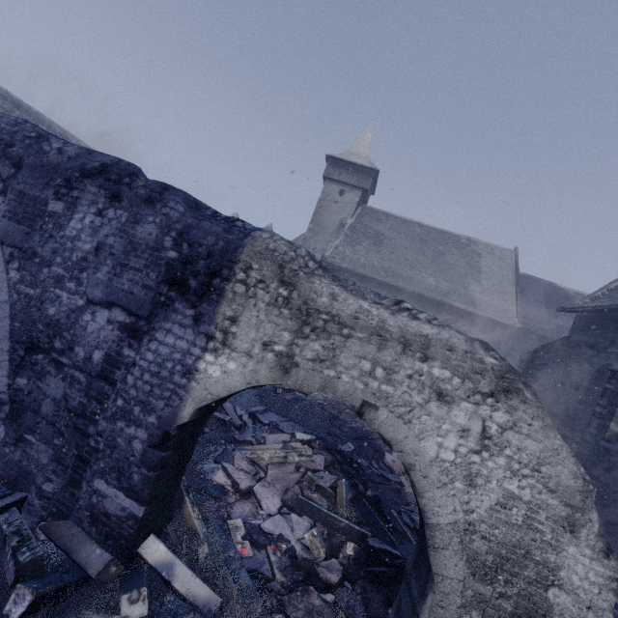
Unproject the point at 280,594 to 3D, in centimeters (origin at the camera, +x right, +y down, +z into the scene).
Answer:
(-38, 378, 409)

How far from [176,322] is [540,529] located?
389cm

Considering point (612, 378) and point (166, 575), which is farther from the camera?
point (612, 378)

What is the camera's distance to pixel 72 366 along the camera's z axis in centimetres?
383

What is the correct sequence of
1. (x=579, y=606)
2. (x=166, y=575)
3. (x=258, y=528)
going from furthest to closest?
(x=258, y=528)
(x=166, y=575)
(x=579, y=606)

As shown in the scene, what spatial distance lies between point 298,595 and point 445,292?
778 inches

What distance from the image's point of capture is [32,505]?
368 centimetres

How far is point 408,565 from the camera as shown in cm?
331

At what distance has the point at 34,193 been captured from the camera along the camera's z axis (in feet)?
13.2

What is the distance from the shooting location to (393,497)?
7184 millimetres

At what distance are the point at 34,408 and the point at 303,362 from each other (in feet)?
11.6

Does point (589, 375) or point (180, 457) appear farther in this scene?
point (589, 375)

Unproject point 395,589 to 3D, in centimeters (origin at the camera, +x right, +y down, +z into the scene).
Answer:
(117, 379, 418)

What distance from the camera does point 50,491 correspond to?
3.70 meters

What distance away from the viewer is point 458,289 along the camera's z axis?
21.0 meters

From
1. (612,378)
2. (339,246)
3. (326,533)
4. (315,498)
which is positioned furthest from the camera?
(339,246)

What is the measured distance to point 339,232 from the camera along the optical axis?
23.2 metres

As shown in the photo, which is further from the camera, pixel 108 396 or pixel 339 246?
pixel 339 246

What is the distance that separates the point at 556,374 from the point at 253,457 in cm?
1180

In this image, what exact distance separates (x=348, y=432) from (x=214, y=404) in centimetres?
748

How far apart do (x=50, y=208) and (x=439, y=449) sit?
5.29 meters

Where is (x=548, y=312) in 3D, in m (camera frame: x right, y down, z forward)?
(16.33, 0.23, 21.03)

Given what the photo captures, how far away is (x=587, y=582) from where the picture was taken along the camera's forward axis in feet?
7.96
